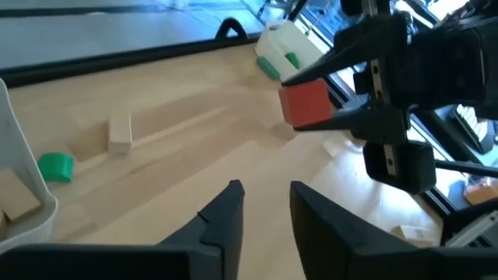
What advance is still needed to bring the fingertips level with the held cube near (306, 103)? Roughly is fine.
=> 10 cm.
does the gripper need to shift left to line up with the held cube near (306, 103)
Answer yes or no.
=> No.
